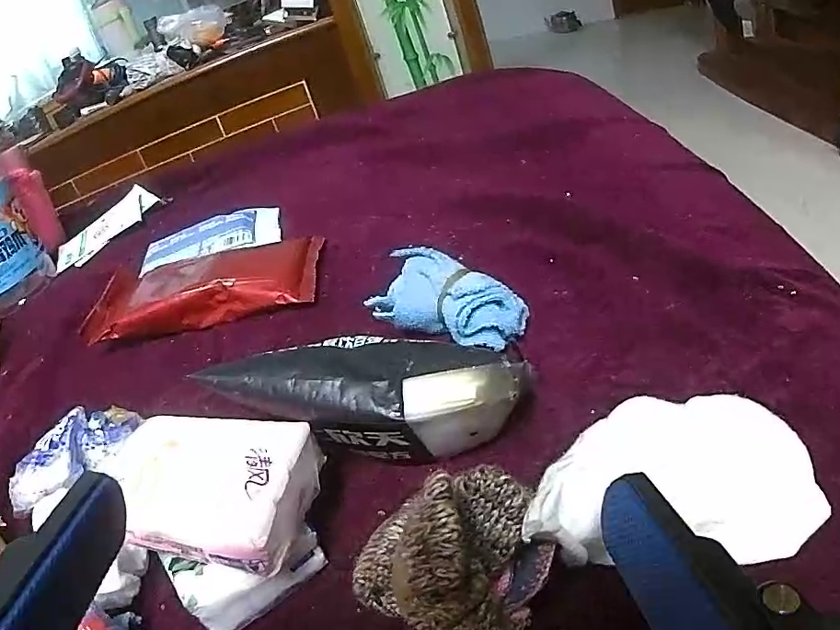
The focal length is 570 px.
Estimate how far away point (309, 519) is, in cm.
21.3
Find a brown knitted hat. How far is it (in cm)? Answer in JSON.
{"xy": [446, 564], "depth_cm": 10.8}
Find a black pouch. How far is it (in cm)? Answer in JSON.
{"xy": [357, 389], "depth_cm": 19.3}
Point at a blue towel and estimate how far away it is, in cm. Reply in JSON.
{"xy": [459, 297], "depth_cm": 25.1}
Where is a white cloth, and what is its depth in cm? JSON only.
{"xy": [707, 474], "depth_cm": 13.7}
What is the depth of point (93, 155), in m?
1.169
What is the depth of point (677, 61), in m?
2.681
